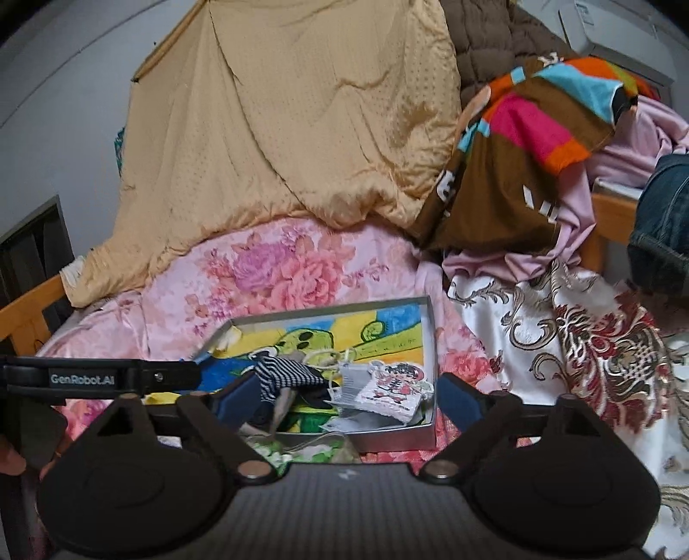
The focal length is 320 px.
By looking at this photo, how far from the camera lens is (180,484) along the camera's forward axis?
46 mm

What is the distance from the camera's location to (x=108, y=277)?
2.167 feet

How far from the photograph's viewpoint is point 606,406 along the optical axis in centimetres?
18.3

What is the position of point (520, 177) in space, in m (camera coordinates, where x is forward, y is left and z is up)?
(0.389, -0.246, 0.174)

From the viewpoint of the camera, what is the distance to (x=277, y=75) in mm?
822

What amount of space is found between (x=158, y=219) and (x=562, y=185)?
3.278 feet

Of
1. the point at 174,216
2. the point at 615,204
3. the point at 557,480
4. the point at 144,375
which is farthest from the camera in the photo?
the point at 174,216

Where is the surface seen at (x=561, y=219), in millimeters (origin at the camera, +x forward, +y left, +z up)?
(367, -298, 111)

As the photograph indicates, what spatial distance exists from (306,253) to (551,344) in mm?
503

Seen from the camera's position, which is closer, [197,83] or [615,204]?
[615,204]

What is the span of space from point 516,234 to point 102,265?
3.184 feet

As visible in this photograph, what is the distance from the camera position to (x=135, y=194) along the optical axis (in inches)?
35.91

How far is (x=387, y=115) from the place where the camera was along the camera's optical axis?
2.473 ft

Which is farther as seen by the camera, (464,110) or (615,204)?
(464,110)

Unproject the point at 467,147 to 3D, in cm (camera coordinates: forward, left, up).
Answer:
(53.4, -22.5, 28.9)

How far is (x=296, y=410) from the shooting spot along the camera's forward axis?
0.345m

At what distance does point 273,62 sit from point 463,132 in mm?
699

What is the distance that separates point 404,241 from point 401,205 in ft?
0.253

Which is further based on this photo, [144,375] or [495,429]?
[144,375]

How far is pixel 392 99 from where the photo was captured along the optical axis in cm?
73.0

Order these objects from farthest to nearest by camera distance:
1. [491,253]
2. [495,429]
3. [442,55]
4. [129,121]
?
[129,121]
[442,55]
[491,253]
[495,429]

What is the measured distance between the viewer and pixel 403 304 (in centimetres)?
48.2

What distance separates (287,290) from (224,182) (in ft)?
1.305
